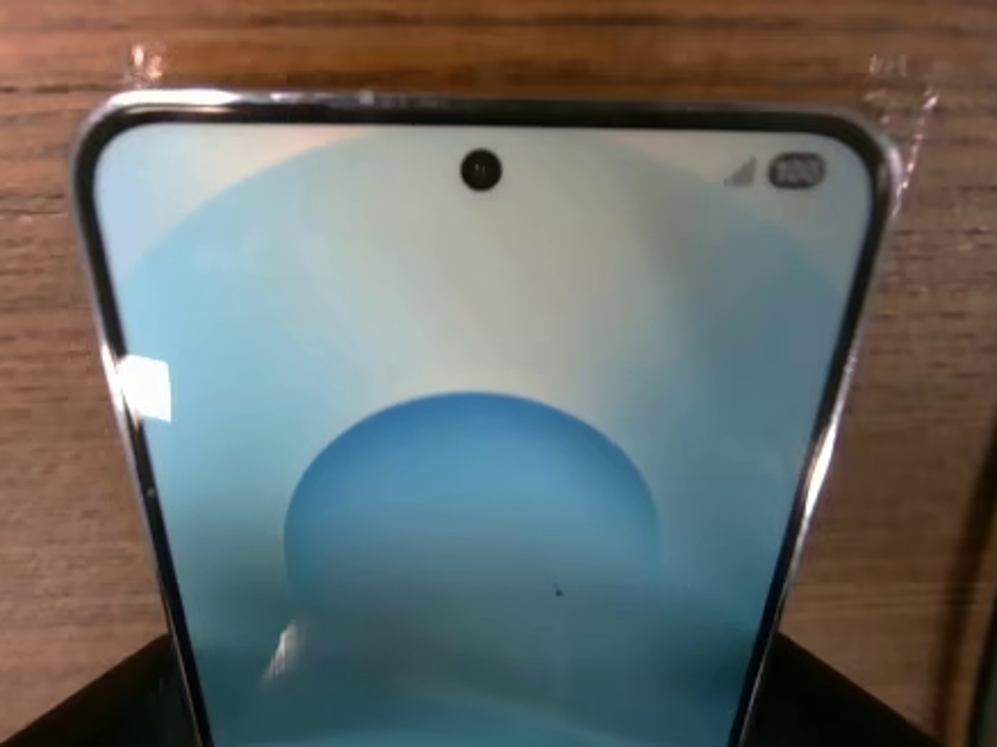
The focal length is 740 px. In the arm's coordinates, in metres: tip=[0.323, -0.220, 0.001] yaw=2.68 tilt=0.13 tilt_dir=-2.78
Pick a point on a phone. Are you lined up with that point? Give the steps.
Phone: pixel (476, 315)
Where the gripper would land: (462, 673)
Gap right in the image ≈ 0.000 m
Gap up in the image ≈ 0.049 m
Image right, in the arm's axes = (cos(yaw), sin(yaw)) = (cos(2.68), sin(2.68)) = (-0.895, 0.445)
Image up, in the arm's axes = (-sin(yaw), cos(yaw)) = (-0.445, -0.895)
Move = gap right · image right + gap up · image up = 0.000 · (-0.895, 0.445) + 0.049 · (-0.445, -0.895) = (-0.022, -0.044) m
Goal = tip + move = (0.323, -0.220) + (-0.022, -0.044) = (0.301, -0.264) m
Distance to move = √((-0.022)² + (-0.044)²) = 0.049 m
Lined up (within 0.02 m)? 0.049 ≥ 0.02, so no
